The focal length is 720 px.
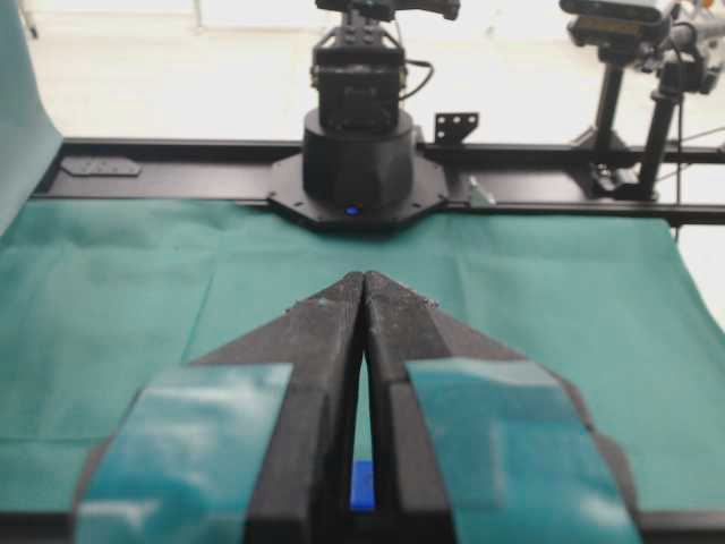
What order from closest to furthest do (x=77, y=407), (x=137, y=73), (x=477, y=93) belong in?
1. (x=77, y=407)
2. (x=477, y=93)
3. (x=137, y=73)

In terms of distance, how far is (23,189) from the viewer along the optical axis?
0.795 meters

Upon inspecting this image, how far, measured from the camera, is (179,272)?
686 mm

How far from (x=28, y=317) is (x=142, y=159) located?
1.121 feet

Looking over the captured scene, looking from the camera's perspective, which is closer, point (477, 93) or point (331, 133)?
point (331, 133)

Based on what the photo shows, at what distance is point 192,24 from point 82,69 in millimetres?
863

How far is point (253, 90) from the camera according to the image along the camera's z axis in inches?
118.63

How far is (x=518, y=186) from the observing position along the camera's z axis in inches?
33.45

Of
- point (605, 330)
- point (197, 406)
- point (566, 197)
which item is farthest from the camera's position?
point (566, 197)

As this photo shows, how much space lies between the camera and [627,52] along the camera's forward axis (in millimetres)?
559

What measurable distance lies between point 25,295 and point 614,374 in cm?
64.2

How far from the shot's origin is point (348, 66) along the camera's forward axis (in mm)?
744

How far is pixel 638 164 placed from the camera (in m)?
0.917

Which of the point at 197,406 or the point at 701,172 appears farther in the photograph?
the point at 701,172

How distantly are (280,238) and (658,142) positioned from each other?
17.63 inches

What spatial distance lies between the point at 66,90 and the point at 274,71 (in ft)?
2.910

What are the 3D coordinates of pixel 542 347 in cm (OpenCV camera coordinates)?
(3.6, 1.5, 13.5)

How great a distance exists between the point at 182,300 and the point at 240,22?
3.810 meters

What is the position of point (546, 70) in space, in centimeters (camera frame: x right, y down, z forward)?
(85.8, -86.2, 313.8)

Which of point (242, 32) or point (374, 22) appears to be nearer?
point (374, 22)

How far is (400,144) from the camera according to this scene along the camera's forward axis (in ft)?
2.464

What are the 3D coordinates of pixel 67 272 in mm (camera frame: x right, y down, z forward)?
(-268, 4, 685)

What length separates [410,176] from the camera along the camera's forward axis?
0.792 m
